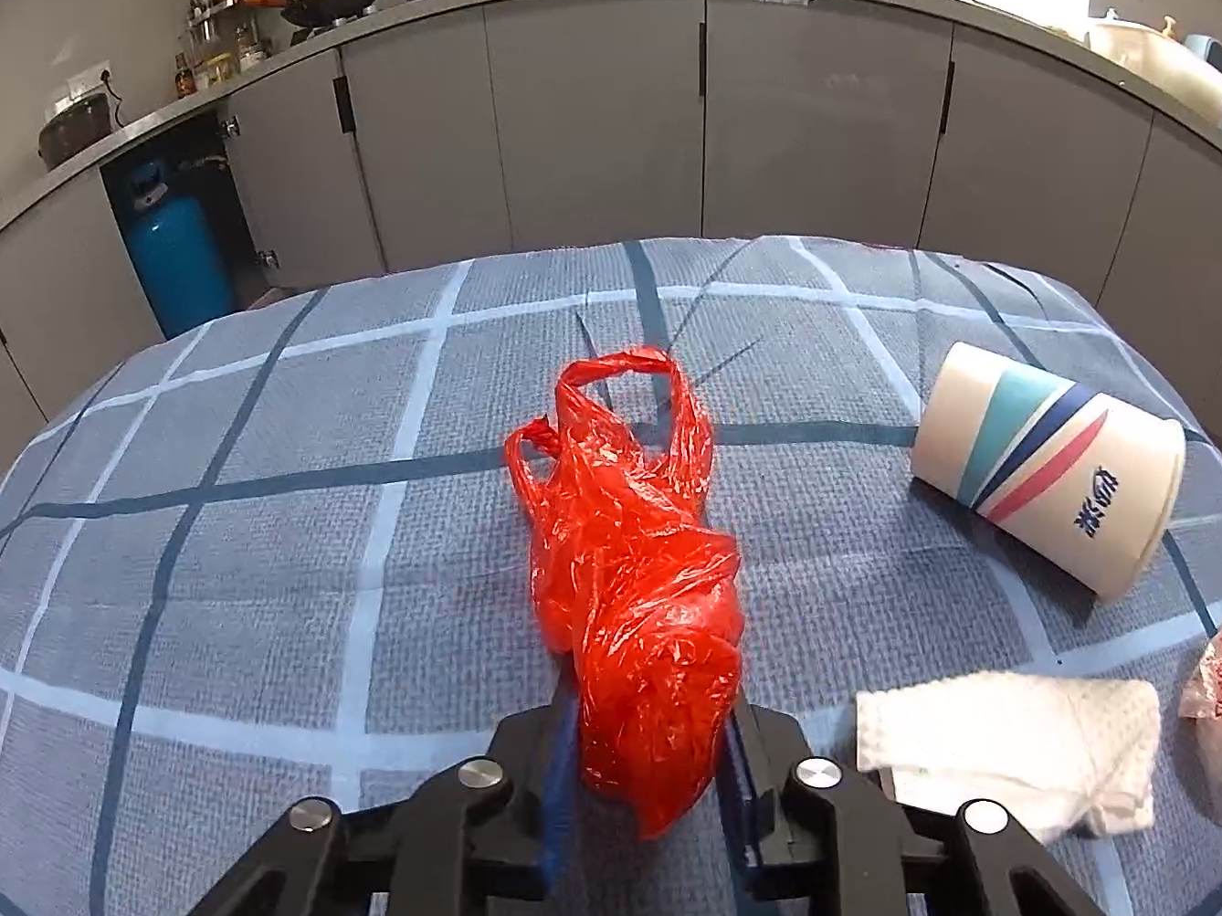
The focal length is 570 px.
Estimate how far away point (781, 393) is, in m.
0.213
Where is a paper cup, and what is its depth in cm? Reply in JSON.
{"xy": [1077, 471], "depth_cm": 12.7}
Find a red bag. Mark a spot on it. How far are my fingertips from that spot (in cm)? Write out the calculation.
Where the fingertips would meet: pixel (643, 677), depth ≈ 13.1 cm
Red bag: pixel (630, 578), depth ≈ 11.4 cm
Forward = object depth - fingertip depth = 11.4 - 13.1 = -1.7 cm
Right of the fingertips ≈ -0.3 cm
Down from the fingertips ≈ -2.5 cm
Total distance = √(forward² + right² + down²) = √((-1.7)² + (-0.3)² + (-2.5)²) = 3.0 cm
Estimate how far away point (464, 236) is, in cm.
113.1
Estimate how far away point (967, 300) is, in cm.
28.0
